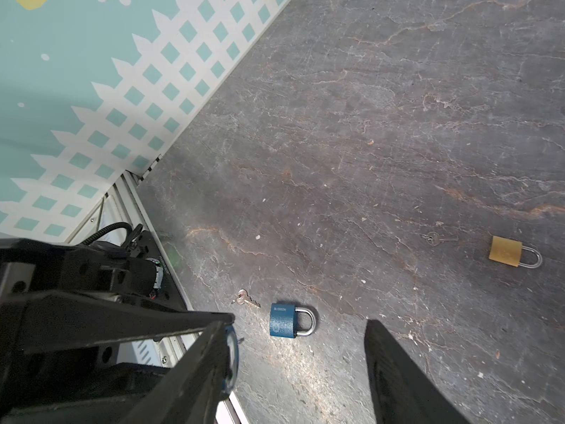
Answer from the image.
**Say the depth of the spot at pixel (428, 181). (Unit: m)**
0.295 m

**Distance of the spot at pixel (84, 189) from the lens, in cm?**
59.1 cm

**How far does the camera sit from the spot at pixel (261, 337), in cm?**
33.5 cm

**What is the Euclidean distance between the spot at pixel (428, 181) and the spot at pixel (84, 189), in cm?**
72.3 cm

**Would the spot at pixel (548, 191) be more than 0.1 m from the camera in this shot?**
yes

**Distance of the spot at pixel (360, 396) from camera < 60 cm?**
yes

